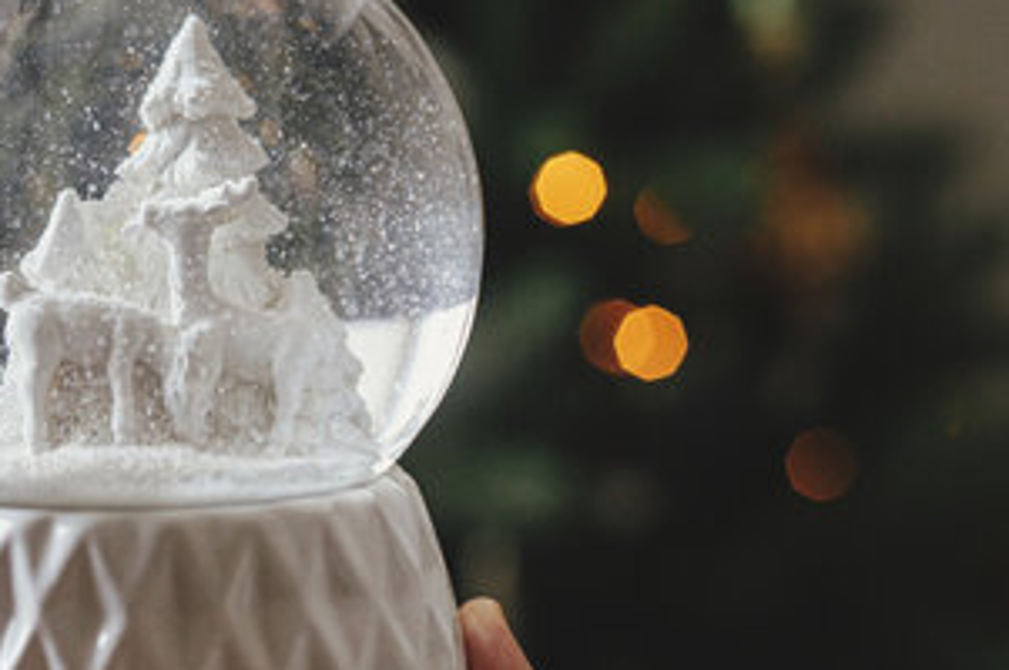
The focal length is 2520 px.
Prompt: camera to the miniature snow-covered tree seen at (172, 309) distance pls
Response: 36.2 centimeters

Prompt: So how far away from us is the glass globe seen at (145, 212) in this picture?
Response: 36.3 centimeters

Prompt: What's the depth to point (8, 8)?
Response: 36.9 centimeters

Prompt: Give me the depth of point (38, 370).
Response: 35.7 centimeters

